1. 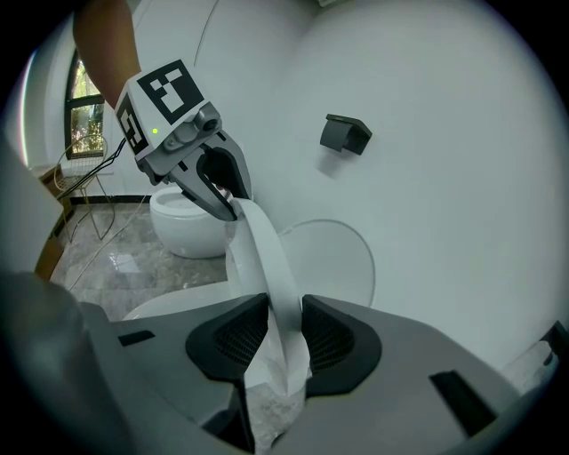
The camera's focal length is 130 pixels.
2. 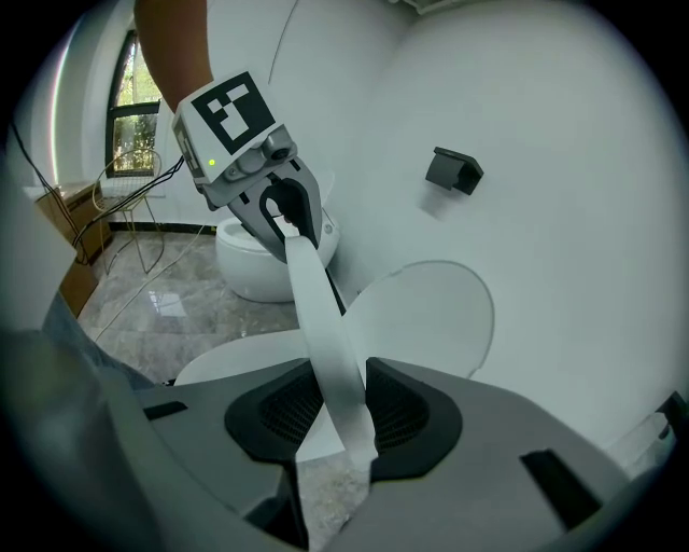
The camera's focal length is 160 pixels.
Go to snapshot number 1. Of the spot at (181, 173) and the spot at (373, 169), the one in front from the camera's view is the spot at (181, 173).
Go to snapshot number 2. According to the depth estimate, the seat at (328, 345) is 8.9 cm from the camera.
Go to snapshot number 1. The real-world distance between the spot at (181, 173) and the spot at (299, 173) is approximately 71.4 cm.
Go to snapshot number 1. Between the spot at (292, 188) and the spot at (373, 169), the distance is 47.1 cm.
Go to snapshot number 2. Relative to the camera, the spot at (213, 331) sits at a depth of 71.8 cm.
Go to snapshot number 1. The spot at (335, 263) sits 26.5 cm from the camera.
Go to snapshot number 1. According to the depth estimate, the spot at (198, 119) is 9.2 cm from the camera.
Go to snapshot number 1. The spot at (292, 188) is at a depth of 79.3 cm.
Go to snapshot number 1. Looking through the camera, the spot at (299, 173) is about 74.2 cm away.
